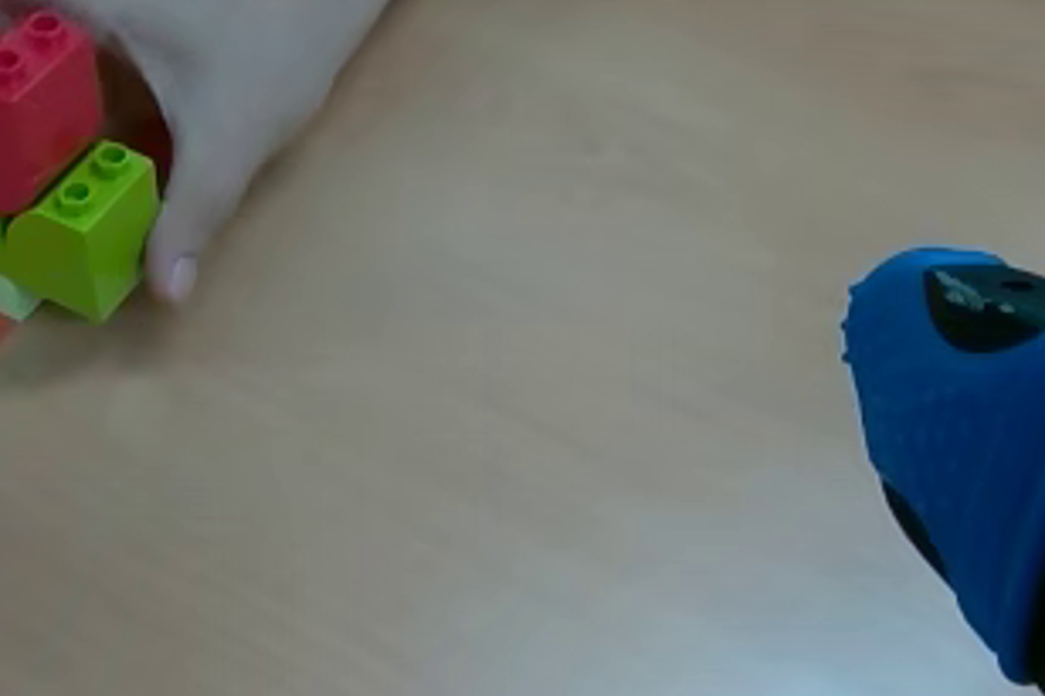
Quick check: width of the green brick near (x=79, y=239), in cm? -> 5.0cm
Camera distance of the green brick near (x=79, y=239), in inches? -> 14.2in
